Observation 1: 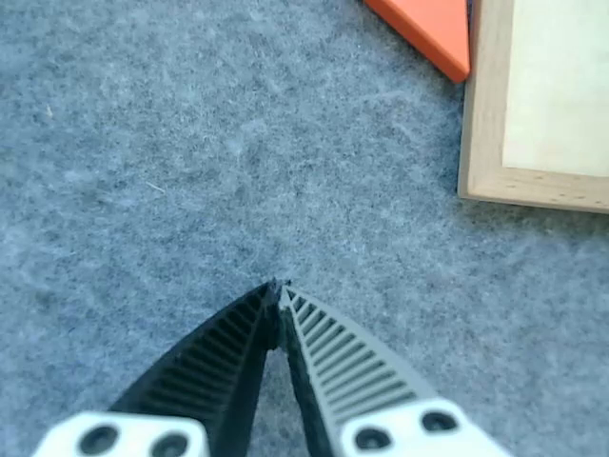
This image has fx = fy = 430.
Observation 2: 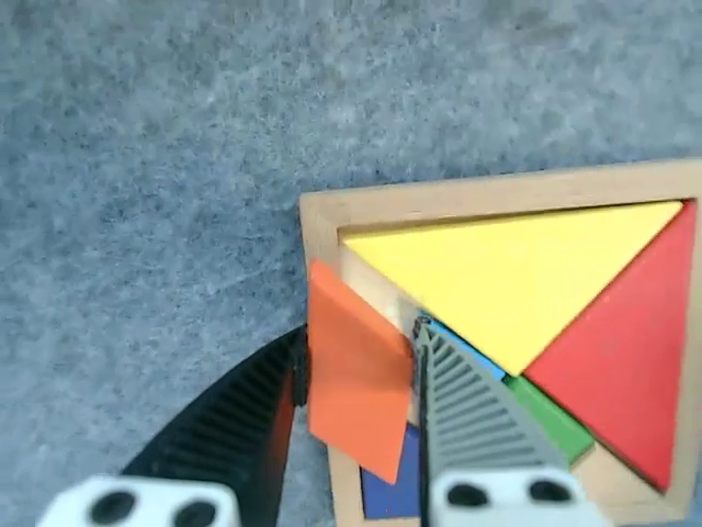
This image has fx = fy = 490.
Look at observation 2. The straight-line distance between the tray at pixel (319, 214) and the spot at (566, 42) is 8 centimeters.
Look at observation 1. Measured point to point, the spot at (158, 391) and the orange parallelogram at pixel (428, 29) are 12 centimeters apart.
